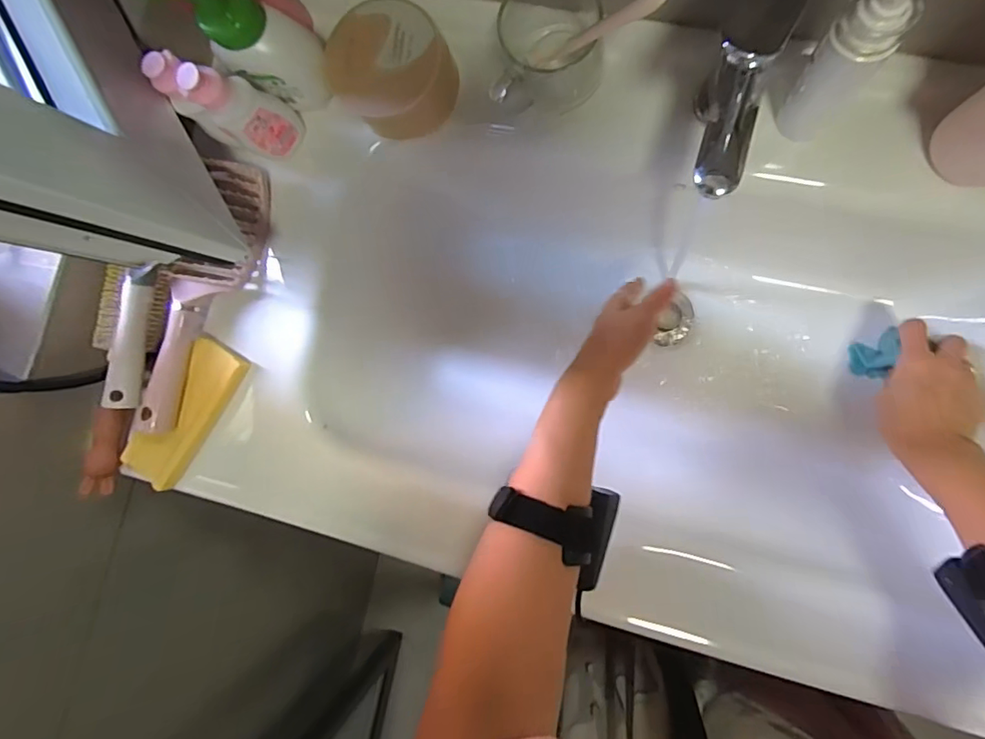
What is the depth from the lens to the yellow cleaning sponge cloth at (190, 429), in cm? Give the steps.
Edge pixels: (226, 346), (140, 480)
Physical size parallel to the image plane ≈ 14.5 cm
Size in pixels = √((226 − 140)² + (480 − 346)²) = 159 px
Focal length ≈ 500 px
Depth = focal length × physical size / size in pixels = 500 × 14.5 / 159 = 45.6 cm
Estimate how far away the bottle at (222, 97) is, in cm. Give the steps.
Edge pixels: (140, 60), (296, 146)
Physical size parallel to the image plane ≈ 15.2 cm
Size in pixels = √((296 − 140)² + (146 − 60)²) = 178 px
Depth = focal length × physical size / size in pixels = 500 × 15.2 / 178 = 42.7 cm
